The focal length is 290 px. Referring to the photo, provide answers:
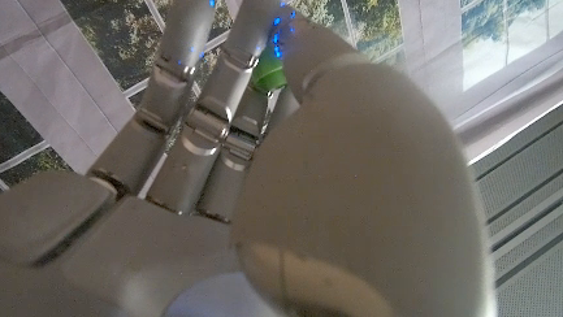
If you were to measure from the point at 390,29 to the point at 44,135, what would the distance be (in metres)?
0.700

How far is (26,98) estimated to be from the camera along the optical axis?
1.401 ft

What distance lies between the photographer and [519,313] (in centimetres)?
122.2

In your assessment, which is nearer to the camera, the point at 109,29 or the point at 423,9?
the point at 109,29

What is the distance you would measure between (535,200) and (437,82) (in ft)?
3.810

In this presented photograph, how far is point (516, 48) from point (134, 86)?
929mm

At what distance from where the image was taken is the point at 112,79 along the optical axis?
468mm

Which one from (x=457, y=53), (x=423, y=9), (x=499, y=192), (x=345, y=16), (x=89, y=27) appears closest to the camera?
(x=89, y=27)

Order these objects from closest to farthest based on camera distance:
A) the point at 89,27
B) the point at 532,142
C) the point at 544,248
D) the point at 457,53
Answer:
the point at 89,27 → the point at 457,53 → the point at 544,248 → the point at 532,142

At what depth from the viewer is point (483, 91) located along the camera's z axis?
2.714ft

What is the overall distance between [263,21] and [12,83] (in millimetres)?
520

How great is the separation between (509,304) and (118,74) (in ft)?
5.051

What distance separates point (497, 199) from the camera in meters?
1.578

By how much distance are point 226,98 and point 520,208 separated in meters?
1.814

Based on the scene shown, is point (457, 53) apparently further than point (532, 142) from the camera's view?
No

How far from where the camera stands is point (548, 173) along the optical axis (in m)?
1.598

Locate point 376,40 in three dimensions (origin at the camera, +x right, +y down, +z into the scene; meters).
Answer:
(0.198, -0.233, 0.640)

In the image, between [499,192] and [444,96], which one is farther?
[499,192]

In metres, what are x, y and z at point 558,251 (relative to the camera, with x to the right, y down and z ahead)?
(1.115, 0.346, 1.331)

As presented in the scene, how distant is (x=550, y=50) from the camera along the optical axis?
0.862 m

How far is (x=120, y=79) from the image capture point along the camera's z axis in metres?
0.472

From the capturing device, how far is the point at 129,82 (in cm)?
48.0

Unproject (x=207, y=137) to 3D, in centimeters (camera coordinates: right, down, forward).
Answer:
(-2.9, -0.8, 10.8)
